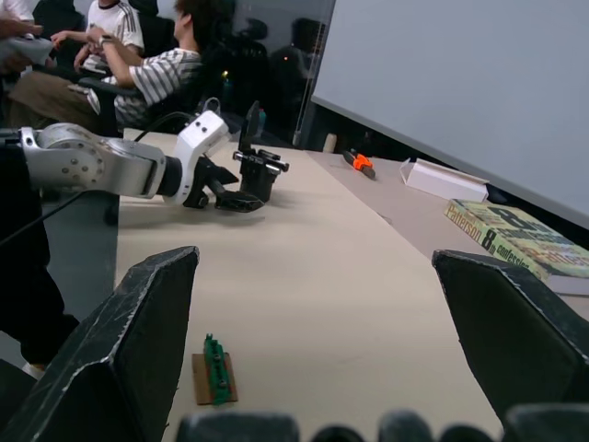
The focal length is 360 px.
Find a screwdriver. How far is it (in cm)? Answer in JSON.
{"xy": [356, 160], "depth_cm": 83.0}
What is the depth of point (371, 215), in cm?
59.3
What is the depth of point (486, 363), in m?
0.08
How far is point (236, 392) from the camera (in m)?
0.23
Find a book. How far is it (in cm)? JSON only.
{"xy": [512, 235], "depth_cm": 57.3}
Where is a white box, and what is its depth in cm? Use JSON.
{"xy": [443, 181], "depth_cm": 77.9}
